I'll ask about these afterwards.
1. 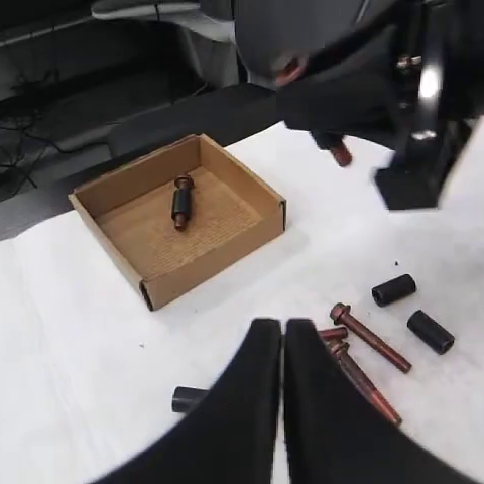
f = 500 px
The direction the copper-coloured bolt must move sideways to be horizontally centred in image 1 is left.
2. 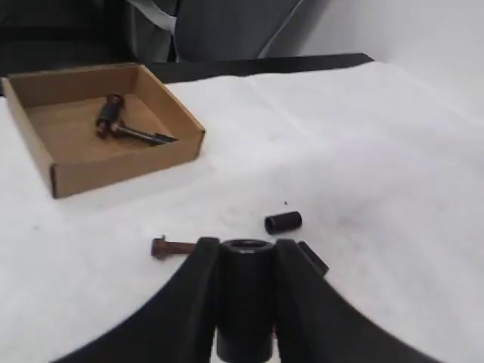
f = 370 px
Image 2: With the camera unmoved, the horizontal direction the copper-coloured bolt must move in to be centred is right.
